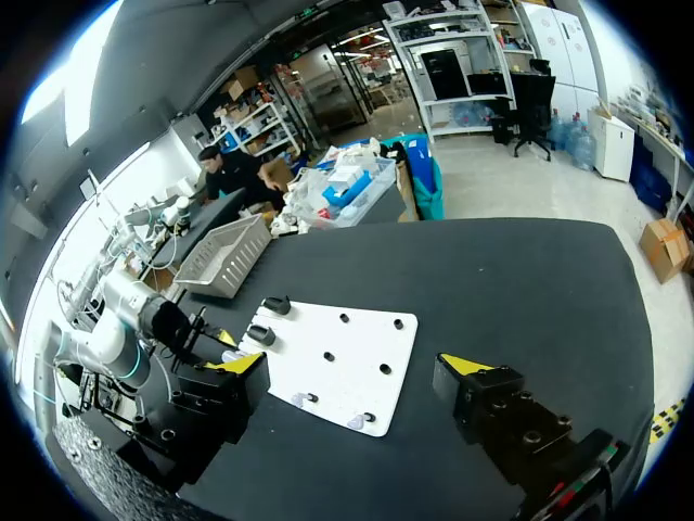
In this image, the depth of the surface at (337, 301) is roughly 36.5 cm.
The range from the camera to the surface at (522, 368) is 18.6 cm.
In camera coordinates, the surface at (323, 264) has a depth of 44.3 cm.
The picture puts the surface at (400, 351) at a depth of 26.1 cm.
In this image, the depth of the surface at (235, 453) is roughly 23.7 cm.
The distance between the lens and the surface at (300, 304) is 38.1 cm.
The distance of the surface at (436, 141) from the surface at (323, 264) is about 294.2 cm.
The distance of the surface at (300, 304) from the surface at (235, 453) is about 28.3 cm.
